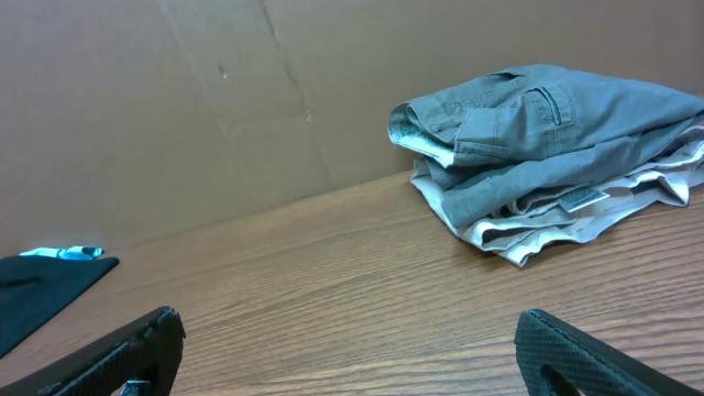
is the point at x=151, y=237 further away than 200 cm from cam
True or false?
false
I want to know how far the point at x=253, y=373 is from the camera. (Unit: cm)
33.2
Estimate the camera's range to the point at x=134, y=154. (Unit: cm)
63.0
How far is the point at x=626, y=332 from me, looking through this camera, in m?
0.257
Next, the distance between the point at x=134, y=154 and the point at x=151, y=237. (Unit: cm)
17.6
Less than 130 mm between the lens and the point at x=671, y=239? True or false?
false
